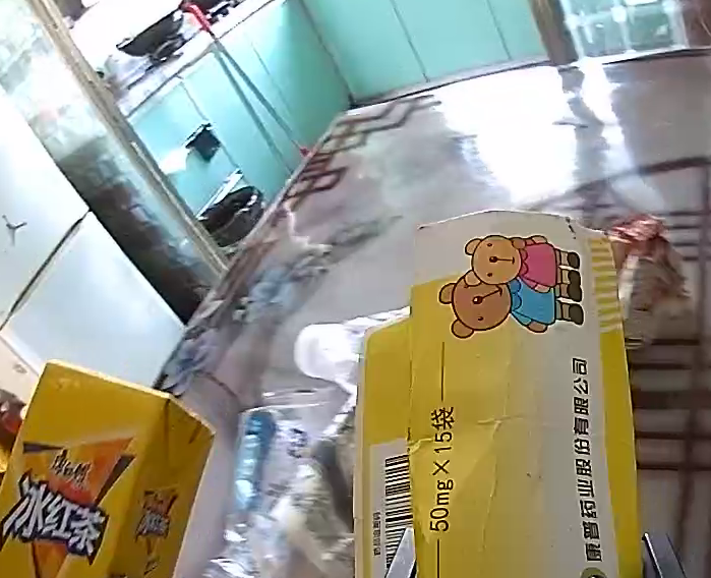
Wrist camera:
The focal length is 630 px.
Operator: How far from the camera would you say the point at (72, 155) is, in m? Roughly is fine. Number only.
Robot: 1.9
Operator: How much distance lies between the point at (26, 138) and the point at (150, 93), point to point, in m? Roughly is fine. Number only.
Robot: 0.5
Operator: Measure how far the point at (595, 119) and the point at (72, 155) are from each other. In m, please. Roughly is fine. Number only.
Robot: 1.9
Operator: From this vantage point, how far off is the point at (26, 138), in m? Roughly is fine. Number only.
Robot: 1.7
